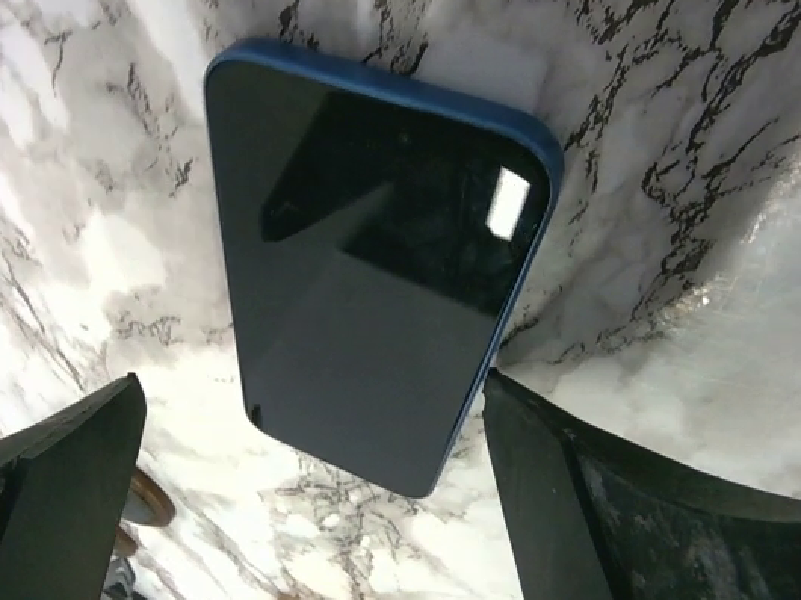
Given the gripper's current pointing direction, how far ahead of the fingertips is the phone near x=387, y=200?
0.4 in
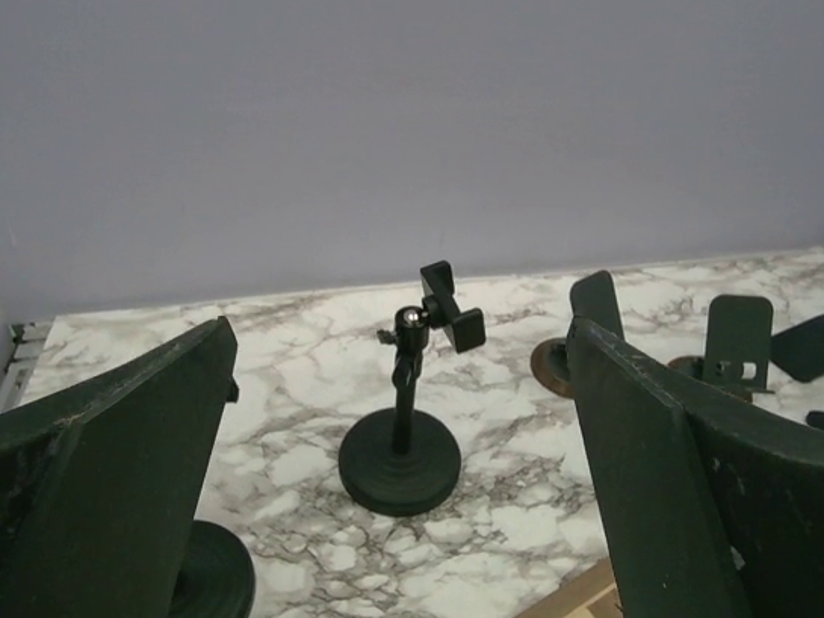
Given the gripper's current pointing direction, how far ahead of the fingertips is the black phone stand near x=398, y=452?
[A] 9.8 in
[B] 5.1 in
B
